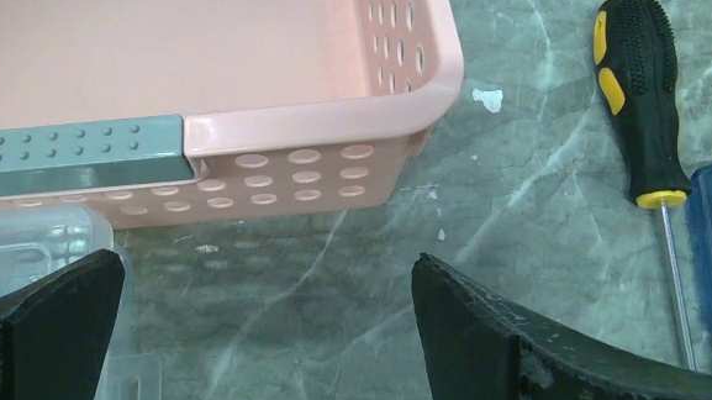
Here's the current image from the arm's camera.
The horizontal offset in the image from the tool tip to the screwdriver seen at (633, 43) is 13.1 cm to the right.
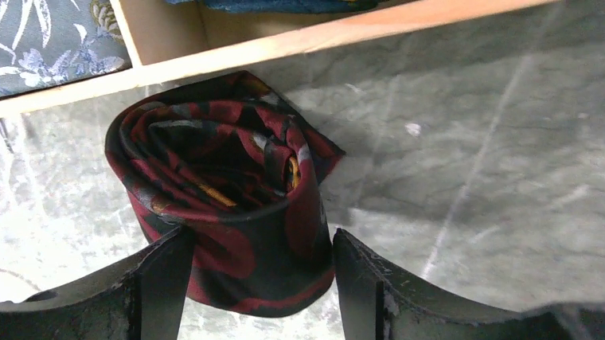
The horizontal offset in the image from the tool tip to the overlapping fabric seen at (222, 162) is 1.8 cm to the left.
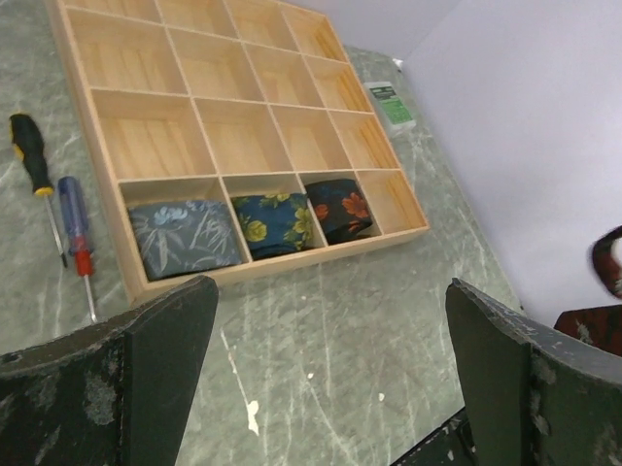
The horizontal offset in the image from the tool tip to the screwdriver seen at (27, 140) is 29.5 cm to the left.
